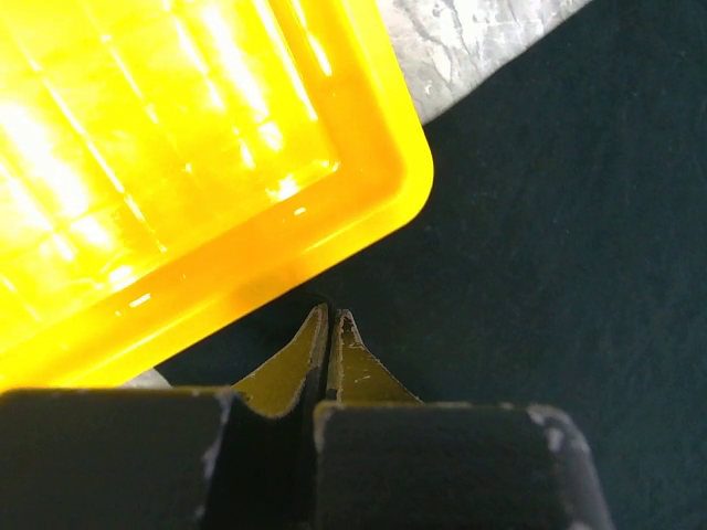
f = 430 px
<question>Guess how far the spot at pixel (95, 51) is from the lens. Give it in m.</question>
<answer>0.157 meters</answer>
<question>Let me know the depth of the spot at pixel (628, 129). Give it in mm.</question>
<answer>245 millimeters</answer>
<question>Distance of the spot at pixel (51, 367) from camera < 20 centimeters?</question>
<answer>yes</answer>
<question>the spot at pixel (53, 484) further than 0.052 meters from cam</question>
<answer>no</answer>
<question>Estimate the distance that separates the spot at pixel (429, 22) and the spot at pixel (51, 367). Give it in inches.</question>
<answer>8.3 inches</answer>
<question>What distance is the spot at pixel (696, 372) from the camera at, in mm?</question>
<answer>331 millimeters</answer>
